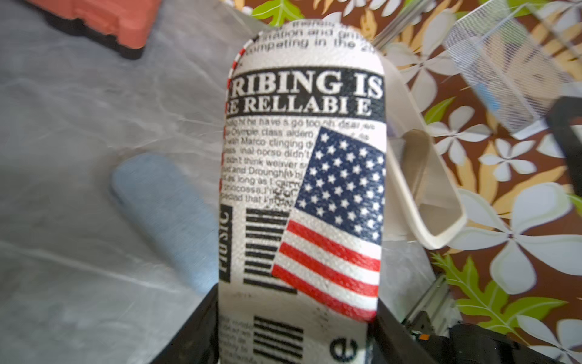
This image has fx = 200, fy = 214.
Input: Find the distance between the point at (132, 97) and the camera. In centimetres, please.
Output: 26.1
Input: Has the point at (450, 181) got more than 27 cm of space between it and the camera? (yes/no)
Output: yes
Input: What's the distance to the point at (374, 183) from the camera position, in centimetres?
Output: 6.5
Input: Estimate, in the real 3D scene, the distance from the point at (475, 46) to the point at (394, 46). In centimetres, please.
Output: 29.5
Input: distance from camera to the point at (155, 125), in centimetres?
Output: 26.6
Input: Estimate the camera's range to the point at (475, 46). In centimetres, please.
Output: 45.5
